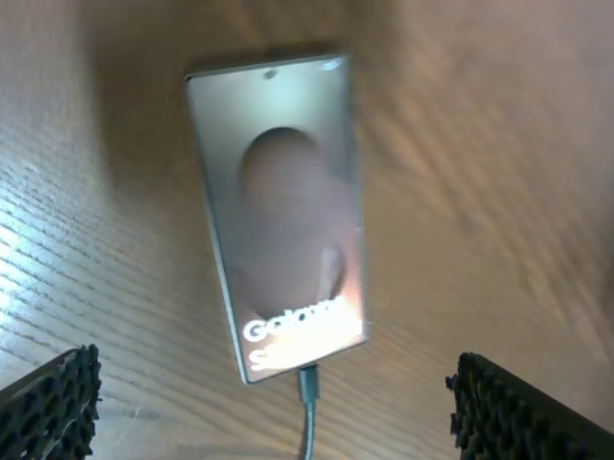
Question: If you measured straight from the spot at pixel 338,33 to the spot at pixel 511,390 with a ruler, what would you get (cm)? Digits only.
Answer: 18.0

Question: If you measured straight from the spot at pixel 145,288 to the spot at pixel 468,378 with a ruler, what would you get (cm)? Digits only.
Answer: 15.3

Question: If you measured straight from the spot at pixel 118,412 to the spot at pixel 160,82 with a ruler, what would you get (cm)? Digits only.
Answer: 16.3

Question: Find the depth of the spot at pixel 511,390. Measure in cm. Digits only.
Answer: 7.5

Question: The spot at pixel 145,288: less than 10 centimetres from camera? Yes or no?
Answer: No

Question: I'm trying to figure out if the spot at pixel 468,378 or the spot at pixel 118,412 is closer to the camera. Which?
Answer: spot at pixel 468,378

Question: i need the depth for the spot at pixel 338,33
Measure in cm. Digits only.
Answer: 20.4

Question: What's the range from the camera to the spot at pixel 160,82 (cm)? Digits only.
Answer: 17.4

